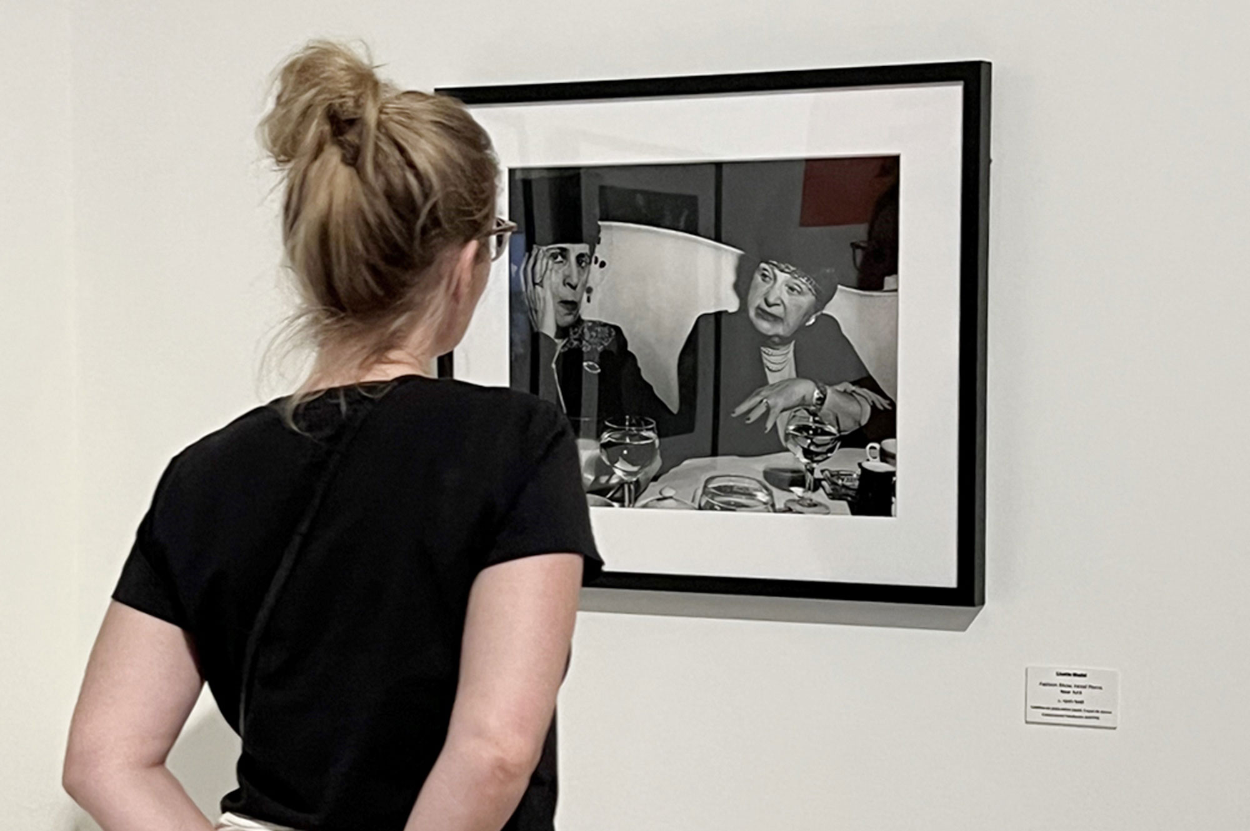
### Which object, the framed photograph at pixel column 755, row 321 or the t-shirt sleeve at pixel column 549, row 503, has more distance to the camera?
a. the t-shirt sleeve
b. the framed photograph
b.

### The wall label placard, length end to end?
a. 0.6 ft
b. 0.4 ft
b.

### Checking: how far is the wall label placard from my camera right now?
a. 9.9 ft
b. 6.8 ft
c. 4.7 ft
a.

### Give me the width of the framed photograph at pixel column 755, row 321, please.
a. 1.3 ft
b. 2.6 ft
b.

